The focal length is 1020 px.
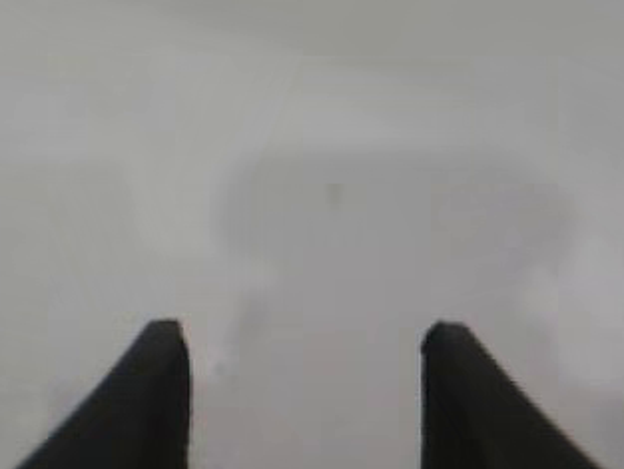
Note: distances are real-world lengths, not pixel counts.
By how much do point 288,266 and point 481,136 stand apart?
6.5 cm

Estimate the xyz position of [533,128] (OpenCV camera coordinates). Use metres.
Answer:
(0.061, -0.029, 0.282)

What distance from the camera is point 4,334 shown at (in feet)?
0.948

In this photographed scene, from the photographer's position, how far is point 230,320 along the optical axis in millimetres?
284

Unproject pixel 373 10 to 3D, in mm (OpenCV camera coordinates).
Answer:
(18, -64, 289)

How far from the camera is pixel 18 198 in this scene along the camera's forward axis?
0.960ft

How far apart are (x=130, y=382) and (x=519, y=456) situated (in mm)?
38

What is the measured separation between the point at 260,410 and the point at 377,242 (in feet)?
0.180

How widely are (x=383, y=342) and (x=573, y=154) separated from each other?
0.239 feet

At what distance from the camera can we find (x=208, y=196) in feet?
0.945

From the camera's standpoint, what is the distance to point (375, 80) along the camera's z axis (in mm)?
287

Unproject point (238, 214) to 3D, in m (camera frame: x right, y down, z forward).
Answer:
(-0.021, -0.006, 0.287)

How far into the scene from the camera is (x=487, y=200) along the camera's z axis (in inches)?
11.06

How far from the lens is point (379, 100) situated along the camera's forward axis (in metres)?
0.286

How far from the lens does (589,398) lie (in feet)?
0.898

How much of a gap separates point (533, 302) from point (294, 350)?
66 millimetres

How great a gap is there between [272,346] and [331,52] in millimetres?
84

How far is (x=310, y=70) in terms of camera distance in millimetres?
289
